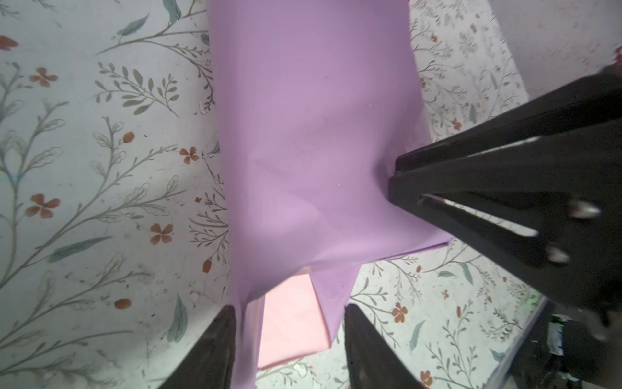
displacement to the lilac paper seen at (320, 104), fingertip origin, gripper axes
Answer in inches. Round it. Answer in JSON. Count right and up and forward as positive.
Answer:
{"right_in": 1, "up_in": 3, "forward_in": 2}
